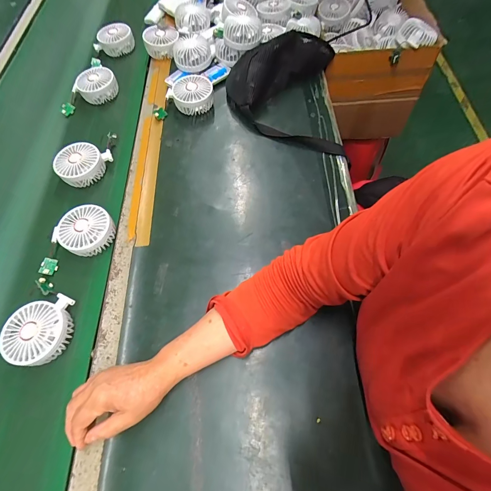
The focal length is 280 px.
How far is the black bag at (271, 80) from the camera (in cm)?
60.9
